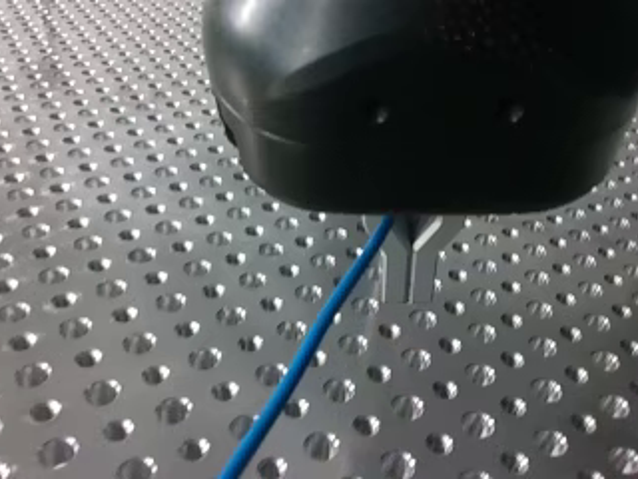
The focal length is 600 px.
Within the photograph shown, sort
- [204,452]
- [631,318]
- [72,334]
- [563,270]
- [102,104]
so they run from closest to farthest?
[204,452] < [72,334] < [631,318] < [563,270] < [102,104]

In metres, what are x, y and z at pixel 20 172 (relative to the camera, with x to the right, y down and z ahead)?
(-0.121, -0.027, 0.258)

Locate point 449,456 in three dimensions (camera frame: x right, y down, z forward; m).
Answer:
(0.034, 0.057, 0.155)

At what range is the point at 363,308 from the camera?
0.673ft

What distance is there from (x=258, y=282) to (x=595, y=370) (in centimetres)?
11.4

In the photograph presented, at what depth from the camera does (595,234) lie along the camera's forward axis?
0.848 ft

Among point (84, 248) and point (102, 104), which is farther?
point (102, 104)

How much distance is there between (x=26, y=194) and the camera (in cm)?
24.7

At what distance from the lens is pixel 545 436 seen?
0.534ft

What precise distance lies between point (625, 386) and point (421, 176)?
13.7cm

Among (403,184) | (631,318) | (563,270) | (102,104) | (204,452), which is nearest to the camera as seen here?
(403,184)

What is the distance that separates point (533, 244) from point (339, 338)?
0.345 feet

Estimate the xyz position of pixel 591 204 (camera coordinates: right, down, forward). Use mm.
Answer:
(130, -17, 282)

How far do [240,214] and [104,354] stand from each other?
0.089 metres

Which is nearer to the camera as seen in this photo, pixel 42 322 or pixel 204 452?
pixel 204 452

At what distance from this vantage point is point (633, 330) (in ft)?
0.673

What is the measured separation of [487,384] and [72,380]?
0.117 meters

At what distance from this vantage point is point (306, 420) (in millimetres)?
162

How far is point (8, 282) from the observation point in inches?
7.85

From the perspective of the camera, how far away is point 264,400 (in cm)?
16.6

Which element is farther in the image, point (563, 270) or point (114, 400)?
point (563, 270)

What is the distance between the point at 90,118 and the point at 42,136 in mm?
27

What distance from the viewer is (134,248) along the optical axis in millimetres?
221
